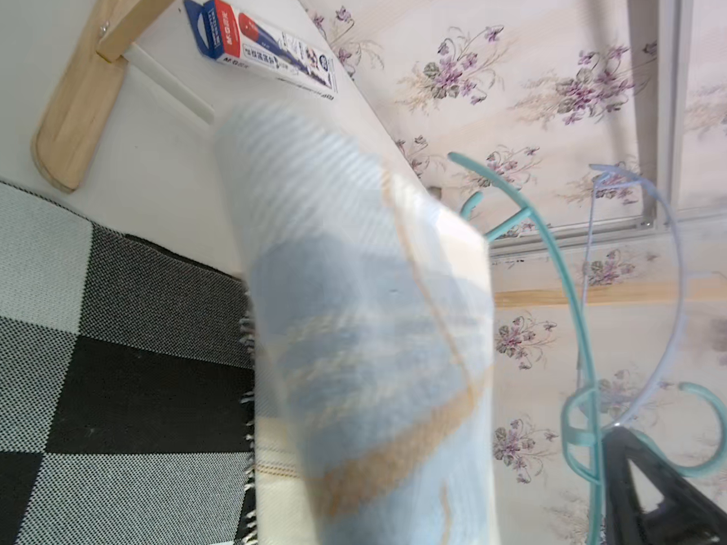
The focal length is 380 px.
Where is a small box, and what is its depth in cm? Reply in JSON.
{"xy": [239, 39], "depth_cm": 37.7}
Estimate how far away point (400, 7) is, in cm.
49.9
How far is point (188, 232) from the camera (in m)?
0.337
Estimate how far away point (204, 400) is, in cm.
33.3
